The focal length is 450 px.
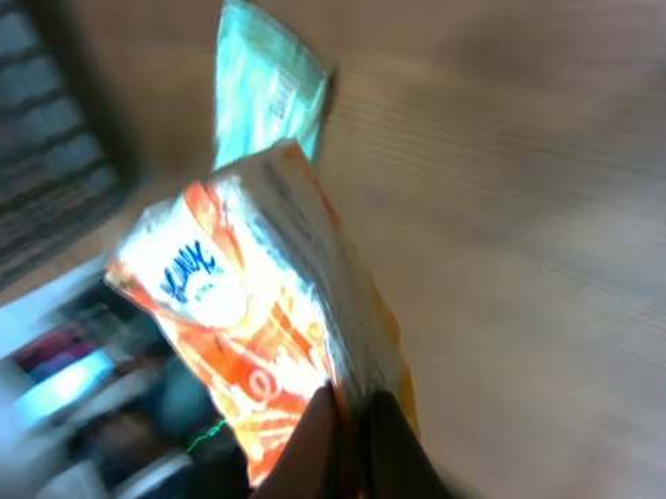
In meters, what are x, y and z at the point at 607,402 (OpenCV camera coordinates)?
(0.133, 0.074, 0.209)

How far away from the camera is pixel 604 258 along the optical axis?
170 millimetres

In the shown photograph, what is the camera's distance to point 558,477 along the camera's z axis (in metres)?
0.272

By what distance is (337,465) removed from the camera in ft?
0.244

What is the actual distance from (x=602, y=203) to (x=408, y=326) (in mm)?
171

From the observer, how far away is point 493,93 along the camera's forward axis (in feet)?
0.551

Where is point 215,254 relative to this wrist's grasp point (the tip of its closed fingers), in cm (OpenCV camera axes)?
(-3.4, -3.3, 1.8)

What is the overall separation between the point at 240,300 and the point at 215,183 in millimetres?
31

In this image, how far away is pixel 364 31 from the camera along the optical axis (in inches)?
7.82

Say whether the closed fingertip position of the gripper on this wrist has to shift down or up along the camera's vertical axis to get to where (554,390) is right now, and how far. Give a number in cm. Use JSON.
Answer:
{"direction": "down", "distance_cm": 4.1}

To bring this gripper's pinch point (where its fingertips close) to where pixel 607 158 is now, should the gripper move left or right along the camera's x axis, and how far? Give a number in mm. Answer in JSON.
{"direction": "right", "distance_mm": 89}

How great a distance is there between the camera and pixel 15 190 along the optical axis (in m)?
0.426

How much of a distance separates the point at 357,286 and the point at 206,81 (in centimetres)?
27.7

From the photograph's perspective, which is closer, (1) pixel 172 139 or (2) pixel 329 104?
(2) pixel 329 104

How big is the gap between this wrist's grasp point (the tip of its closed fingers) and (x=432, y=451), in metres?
0.341

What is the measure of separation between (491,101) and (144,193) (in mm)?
538

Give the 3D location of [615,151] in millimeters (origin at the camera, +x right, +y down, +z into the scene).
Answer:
(96, -33, 146)

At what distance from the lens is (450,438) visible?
353mm

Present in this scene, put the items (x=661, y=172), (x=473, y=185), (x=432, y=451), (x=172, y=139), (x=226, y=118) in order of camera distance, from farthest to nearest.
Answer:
(x=172, y=139)
(x=432, y=451)
(x=226, y=118)
(x=473, y=185)
(x=661, y=172)

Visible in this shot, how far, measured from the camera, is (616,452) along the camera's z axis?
22.2cm

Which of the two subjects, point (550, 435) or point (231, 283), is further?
point (550, 435)

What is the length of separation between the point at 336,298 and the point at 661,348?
15.4cm

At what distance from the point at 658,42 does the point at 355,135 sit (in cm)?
14.4

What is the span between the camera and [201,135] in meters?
0.388

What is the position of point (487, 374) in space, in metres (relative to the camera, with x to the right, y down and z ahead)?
(0.095, 0.077, 0.270)

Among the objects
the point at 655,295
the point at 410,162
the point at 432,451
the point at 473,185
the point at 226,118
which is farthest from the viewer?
the point at 432,451
